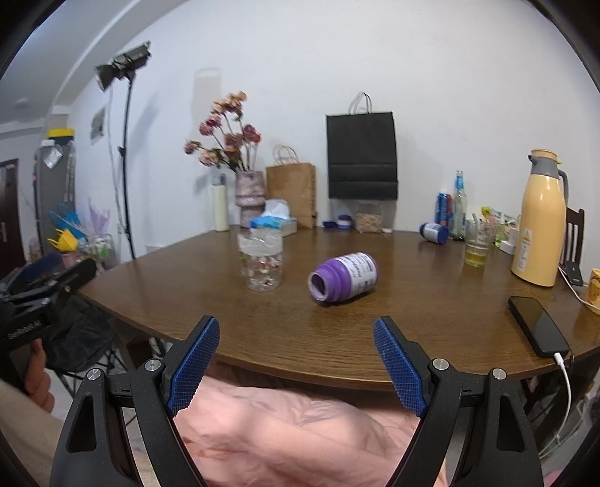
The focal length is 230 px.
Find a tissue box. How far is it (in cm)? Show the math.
Position in the image: (286, 225)
Edge pixels: (250, 224), (297, 227)
Size in pixels = √((297 - 250)² + (227 - 224)²) = 47 px
Physical size ≈ 16.3 cm
Distance = focal length · physical size / size in pixels = 230 · 16.3 / 47 = 79.8 cm
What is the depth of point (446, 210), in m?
0.73
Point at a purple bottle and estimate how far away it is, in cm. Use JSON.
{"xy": [351, 274], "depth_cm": 30.4}
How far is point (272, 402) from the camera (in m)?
0.22
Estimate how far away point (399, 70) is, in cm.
65.6
